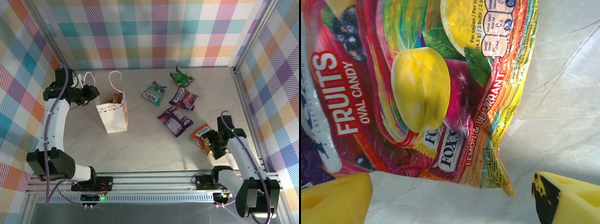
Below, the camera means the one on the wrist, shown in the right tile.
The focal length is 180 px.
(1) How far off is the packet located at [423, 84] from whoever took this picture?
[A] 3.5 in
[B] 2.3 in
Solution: A
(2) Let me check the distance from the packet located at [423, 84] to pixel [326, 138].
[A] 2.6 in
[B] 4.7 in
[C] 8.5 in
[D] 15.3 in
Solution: A
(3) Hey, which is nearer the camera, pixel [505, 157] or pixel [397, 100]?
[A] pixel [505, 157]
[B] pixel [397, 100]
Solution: B
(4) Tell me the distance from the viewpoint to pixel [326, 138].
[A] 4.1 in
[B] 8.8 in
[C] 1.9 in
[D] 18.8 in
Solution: A
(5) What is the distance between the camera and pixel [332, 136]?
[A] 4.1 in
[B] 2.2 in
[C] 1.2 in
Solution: A
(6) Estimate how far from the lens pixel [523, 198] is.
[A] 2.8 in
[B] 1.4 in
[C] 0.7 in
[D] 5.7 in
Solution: D
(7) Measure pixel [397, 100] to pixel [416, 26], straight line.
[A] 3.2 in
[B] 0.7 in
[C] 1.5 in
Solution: C
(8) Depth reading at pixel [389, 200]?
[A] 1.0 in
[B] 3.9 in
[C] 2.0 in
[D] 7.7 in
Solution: D
